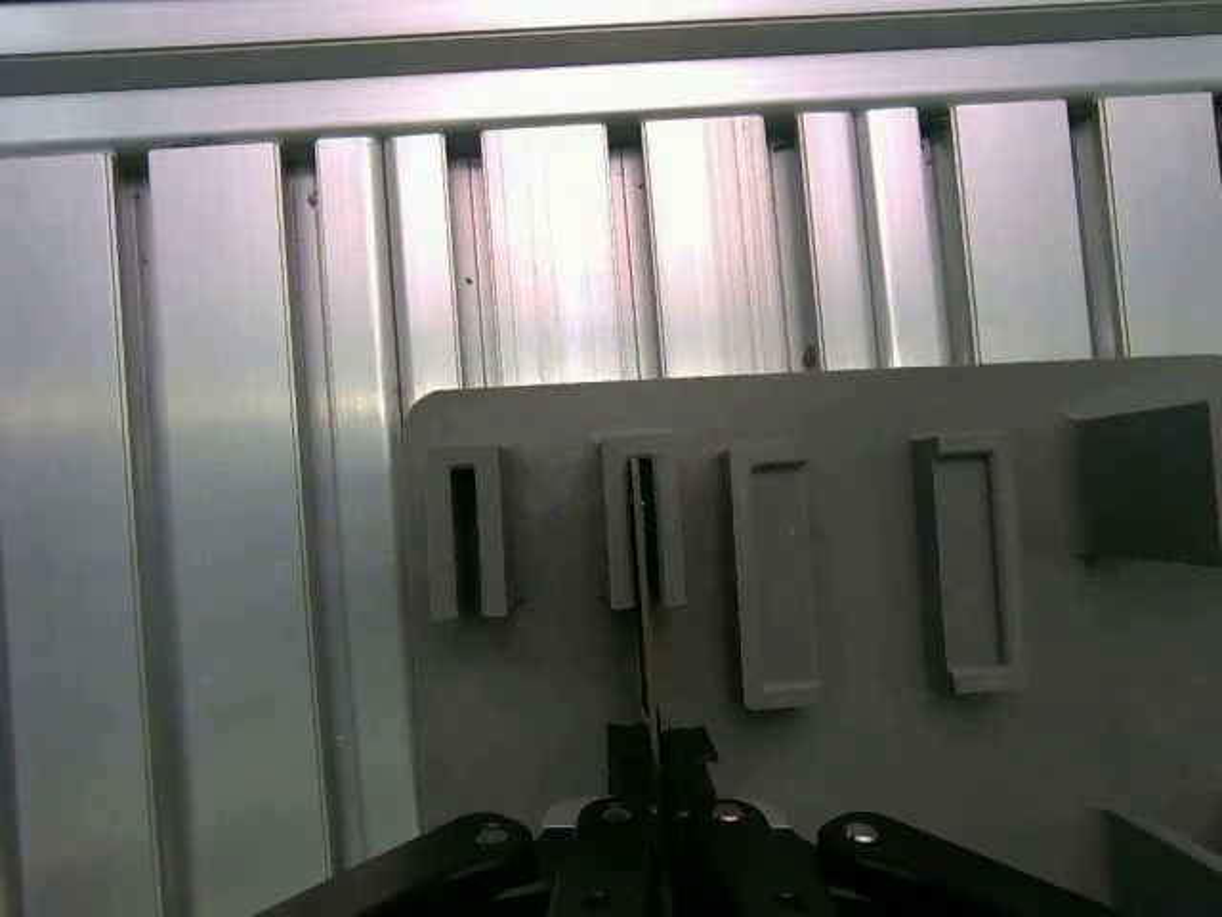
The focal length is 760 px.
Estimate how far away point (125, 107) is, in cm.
18.0
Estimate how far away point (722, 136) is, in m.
0.188
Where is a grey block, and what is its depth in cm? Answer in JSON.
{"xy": [1148, 459], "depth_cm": 15.9}
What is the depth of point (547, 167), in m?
0.186
